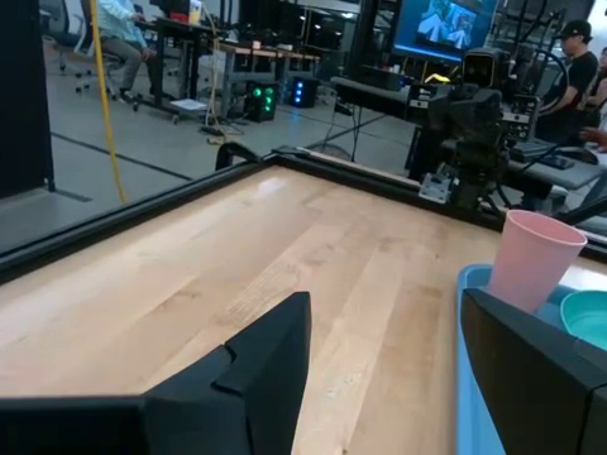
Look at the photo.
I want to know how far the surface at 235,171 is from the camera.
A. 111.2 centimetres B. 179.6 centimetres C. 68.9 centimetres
C
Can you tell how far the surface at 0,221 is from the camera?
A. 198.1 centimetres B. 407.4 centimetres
A
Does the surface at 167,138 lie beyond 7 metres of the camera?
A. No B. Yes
A
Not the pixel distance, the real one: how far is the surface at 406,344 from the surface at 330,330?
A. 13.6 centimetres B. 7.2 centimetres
B
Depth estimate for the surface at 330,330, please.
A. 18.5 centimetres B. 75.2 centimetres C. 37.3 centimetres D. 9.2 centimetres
C
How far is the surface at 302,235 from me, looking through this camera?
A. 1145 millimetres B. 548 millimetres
B
